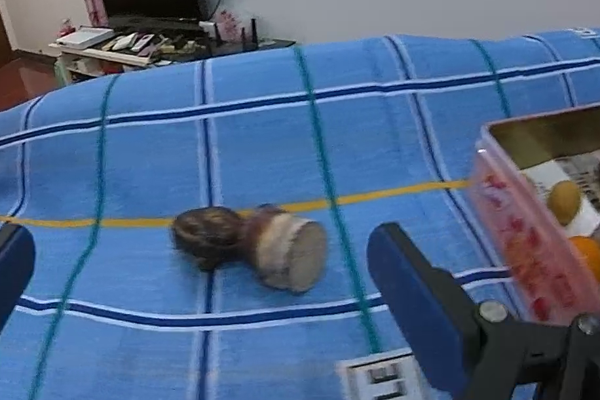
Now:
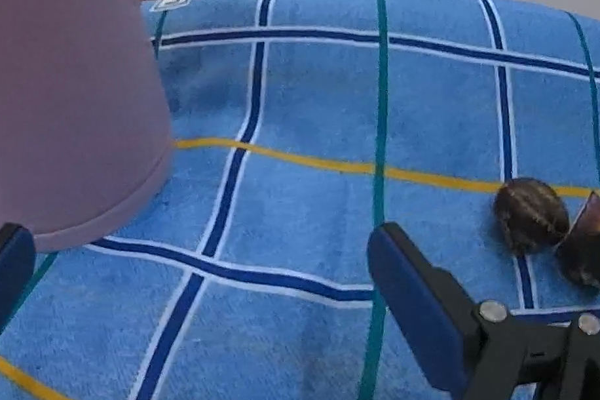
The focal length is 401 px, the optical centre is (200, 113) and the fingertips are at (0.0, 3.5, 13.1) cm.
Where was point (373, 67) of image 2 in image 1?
[93, 145]
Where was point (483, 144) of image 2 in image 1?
[184, 186]
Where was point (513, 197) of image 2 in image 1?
[176, 227]
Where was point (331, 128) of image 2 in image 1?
[69, 196]
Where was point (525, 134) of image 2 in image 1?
[227, 170]
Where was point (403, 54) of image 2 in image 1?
[116, 130]
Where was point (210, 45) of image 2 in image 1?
out of view
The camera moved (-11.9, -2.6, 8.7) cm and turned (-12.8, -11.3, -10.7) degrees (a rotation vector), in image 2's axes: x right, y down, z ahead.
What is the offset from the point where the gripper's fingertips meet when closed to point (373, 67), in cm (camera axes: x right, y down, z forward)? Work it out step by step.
Match in image 1: (93, 145)
Lens distortion: too large to triangulate
Estimated depth: about 21.8 cm
Right of the camera: about 10.1 cm
Down from the camera: about -2.7 cm
From the fingertips = (right, down, depth) - fingertips = (10.1, -2.7, 21.8) - (0.0, 3.5, 13.1) = (10.1, -6.2, 8.7) cm
Would closing now pinch that exact spot? no
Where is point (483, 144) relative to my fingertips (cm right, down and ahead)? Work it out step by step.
Match in image 1: (184, 186)
Lens distortion: too large to triangulate
Estimated depth: about 18.3 cm
Right of the camera: about 15.7 cm
Down from the camera: about 1.7 cm
From the fingertips = (right, down, depth) - fingertips = (15.7, 1.7, 18.3) - (0.0, 3.5, 13.1) = (15.7, -1.8, 5.2) cm
Would closing now pinch that exact spot? no
